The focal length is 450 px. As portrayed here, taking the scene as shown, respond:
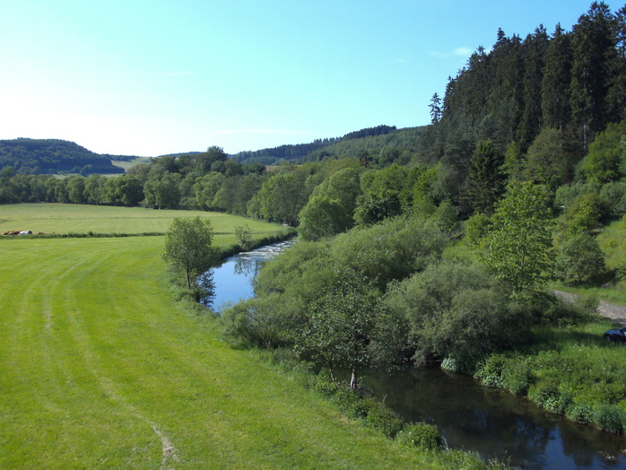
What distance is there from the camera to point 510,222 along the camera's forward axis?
28.8m

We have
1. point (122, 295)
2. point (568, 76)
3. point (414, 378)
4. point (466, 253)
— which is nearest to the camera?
point (414, 378)

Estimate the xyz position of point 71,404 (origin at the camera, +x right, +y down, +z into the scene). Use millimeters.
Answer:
(-9336, 6545, 17661)

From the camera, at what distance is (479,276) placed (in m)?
26.9

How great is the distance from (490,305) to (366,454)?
12836 mm

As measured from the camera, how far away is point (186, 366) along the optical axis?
74.5 ft

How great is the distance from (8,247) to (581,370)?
60.3m

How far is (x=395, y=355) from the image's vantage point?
22529mm

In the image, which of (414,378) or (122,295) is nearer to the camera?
(414,378)

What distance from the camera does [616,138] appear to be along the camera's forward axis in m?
51.4

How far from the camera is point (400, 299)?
26089 millimetres

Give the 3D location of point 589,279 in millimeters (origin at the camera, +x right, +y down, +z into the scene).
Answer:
(21746, 3502, 34988)

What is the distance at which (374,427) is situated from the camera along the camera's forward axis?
17.0 m

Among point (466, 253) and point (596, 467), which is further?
point (466, 253)

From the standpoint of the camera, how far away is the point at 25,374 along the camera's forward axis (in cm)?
2018

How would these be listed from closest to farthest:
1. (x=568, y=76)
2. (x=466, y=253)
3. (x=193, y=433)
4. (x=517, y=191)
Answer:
(x=193, y=433)
(x=517, y=191)
(x=466, y=253)
(x=568, y=76)

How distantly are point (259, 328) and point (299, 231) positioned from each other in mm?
40703

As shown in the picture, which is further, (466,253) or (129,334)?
(466,253)

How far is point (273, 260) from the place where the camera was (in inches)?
1494

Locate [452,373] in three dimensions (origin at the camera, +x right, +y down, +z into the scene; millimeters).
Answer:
(7755, 7709, 24881)

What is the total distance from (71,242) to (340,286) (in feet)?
167

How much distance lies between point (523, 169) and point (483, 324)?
3885cm

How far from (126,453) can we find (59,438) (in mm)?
2571
